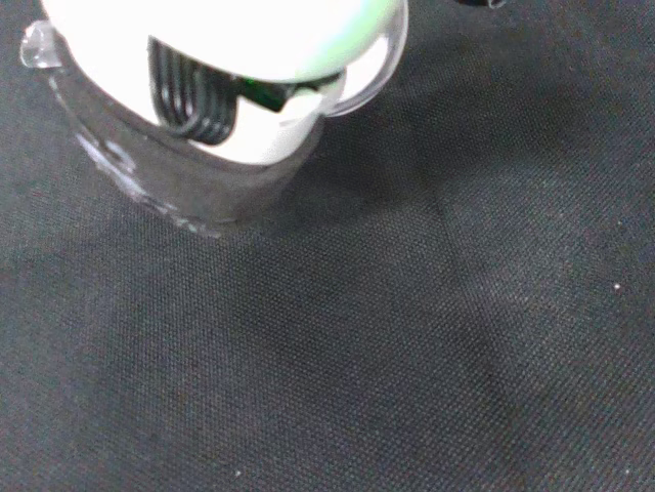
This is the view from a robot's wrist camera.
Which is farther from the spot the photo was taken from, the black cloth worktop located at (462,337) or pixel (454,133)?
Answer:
When the black cloth worktop located at (462,337) and pixel (454,133) are compared by camera distance, the farther is pixel (454,133).
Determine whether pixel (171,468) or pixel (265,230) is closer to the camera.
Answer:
Between pixel (171,468) and pixel (265,230), the lens is nearest to pixel (171,468).
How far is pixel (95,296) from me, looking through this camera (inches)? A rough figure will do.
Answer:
Along the camera's viewing axis, pixel (95,296) is 5 inches out.
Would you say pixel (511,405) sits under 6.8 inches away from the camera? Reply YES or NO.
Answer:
YES.
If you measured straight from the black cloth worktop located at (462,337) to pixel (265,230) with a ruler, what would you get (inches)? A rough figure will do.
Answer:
A string stretched from the black cloth worktop located at (462,337) to pixel (265,230) would measure 2 inches.
